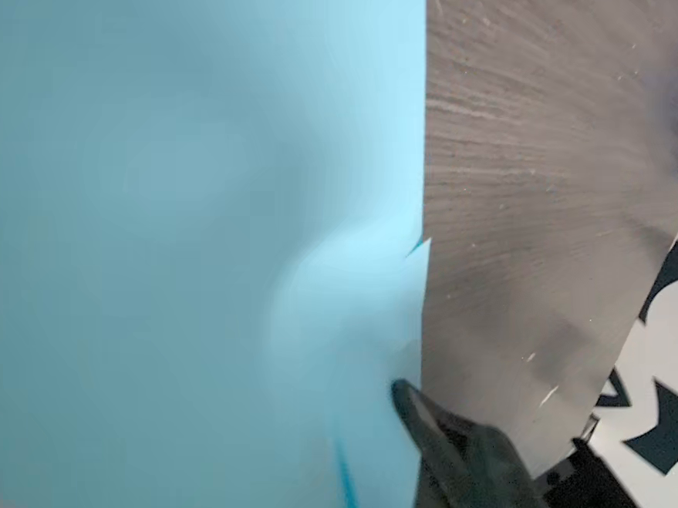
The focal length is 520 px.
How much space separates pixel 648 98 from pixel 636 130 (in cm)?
1.9

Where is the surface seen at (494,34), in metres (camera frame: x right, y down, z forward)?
(0.042, -0.056, 0.130)

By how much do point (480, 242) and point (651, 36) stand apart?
0.450 feet

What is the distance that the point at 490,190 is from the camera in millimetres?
173

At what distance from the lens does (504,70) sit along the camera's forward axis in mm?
142

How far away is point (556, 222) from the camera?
0.789 feet

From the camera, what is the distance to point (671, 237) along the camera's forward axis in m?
0.542

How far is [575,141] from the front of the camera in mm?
211

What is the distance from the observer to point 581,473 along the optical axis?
0.704 ft

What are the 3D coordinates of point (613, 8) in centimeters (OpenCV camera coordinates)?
(10.4, -8.7, 17.6)

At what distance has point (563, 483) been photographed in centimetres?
21.5

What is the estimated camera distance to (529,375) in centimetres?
33.7

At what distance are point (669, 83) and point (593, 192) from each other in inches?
3.38

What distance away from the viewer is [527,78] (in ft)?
0.506

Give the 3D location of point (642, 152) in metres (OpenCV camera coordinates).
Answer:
(0.189, -0.059, 0.300)

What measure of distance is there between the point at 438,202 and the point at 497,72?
39 millimetres

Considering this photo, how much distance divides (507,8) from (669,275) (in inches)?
25.30
